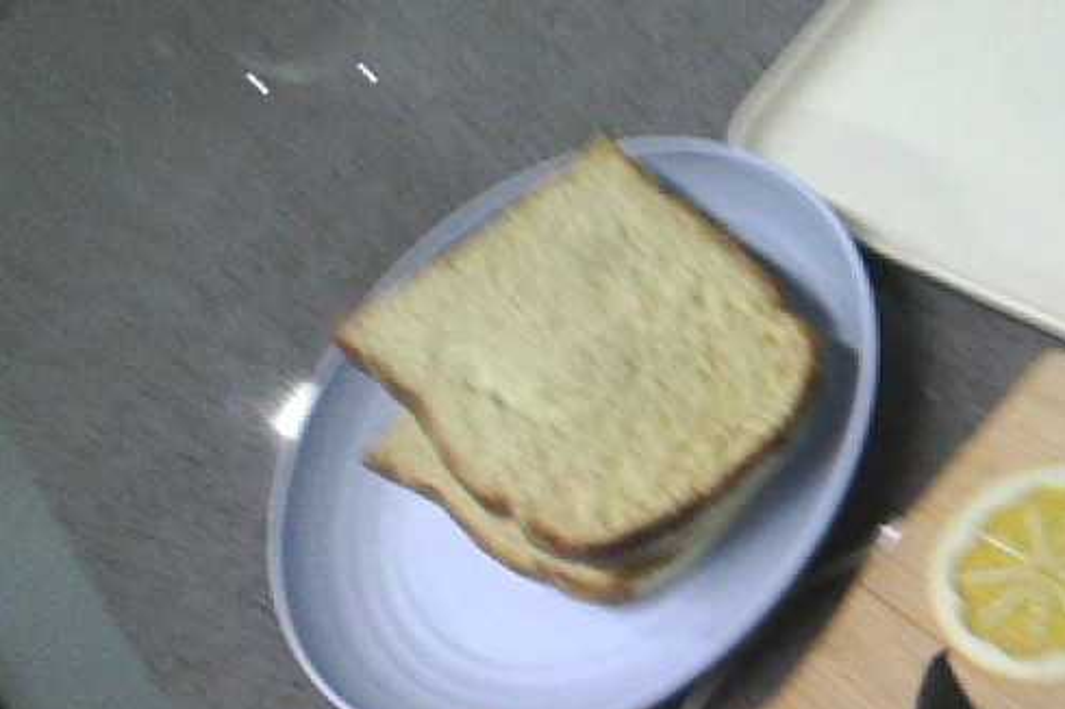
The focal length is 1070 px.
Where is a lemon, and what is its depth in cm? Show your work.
Pixel: (1053, 570)
Endpoints: (1053, 466), (1053, 679)
Apparent size = 679 − 466 = 213 px
Physical size ≈ 5.5 cm
Distance from the camera = focal length × physical size ÷ apparent size = 1070 × 5.5 ÷ 213 = 27.6 cm
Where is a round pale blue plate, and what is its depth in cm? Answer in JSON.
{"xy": [420, 636], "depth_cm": 36.1}
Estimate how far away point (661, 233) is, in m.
0.339
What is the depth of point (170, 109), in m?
0.591
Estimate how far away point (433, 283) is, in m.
0.356
